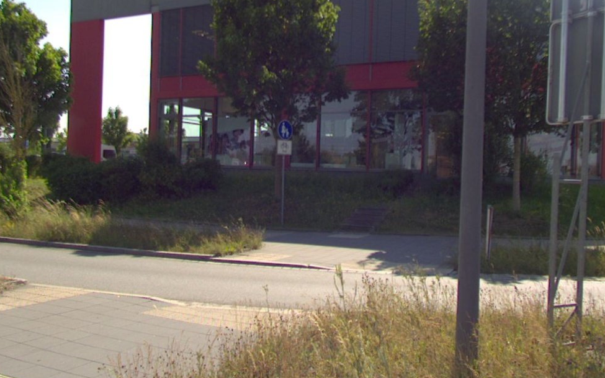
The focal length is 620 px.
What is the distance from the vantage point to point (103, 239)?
45.9 ft

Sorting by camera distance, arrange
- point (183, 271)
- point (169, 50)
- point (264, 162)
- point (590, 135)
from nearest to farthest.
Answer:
point (590, 135), point (183, 271), point (264, 162), point (169, 50)

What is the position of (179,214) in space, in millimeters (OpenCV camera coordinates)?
(-4266, 861, 21307)

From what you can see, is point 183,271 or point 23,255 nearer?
point 183,271

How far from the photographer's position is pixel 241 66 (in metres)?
20.3

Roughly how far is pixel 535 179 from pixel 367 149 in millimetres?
7458

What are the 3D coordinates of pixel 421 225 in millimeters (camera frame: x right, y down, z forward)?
(3442, 1015, 18064)

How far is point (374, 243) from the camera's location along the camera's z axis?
598 inches

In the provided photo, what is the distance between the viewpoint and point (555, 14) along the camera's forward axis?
564cm

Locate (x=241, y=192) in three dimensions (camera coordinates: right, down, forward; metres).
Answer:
(-2.33, 0.11, 23.59)

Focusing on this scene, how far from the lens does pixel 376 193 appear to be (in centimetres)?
2207

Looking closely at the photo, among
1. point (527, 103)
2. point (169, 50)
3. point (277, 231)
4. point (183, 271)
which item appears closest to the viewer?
point (183, 271)

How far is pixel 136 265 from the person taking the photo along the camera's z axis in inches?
449

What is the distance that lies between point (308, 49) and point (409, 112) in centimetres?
754

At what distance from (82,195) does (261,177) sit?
23.2 feet

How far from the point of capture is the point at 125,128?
185 feet

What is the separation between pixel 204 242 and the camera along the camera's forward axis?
13.1m

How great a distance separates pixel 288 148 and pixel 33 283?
11276mm

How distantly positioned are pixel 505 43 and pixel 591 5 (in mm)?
11330

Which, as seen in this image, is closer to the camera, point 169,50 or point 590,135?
point 590,135

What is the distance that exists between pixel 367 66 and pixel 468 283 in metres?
17.9

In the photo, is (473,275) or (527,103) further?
(527,103)

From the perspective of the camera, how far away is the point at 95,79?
34.3 m
